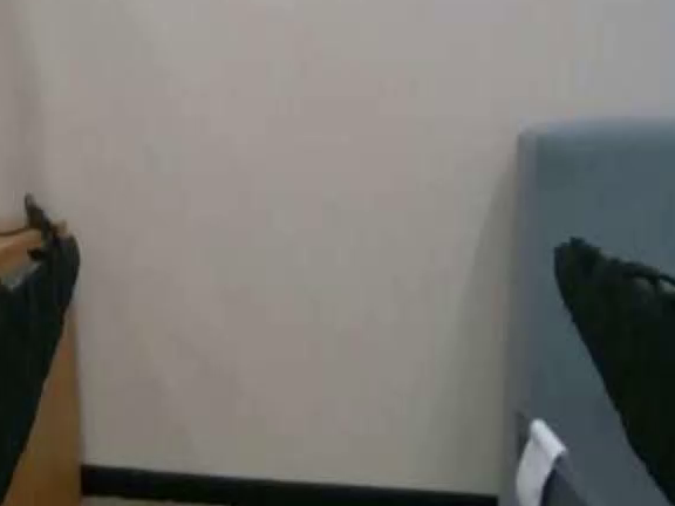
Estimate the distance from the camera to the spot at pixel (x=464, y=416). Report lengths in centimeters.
around 112.3 cm

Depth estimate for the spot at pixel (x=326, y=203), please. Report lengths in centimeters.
around 107.6 cm

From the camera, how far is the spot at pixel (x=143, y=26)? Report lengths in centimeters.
around 103.9 cm

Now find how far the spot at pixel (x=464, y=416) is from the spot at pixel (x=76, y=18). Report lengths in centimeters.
around 93.3 cm

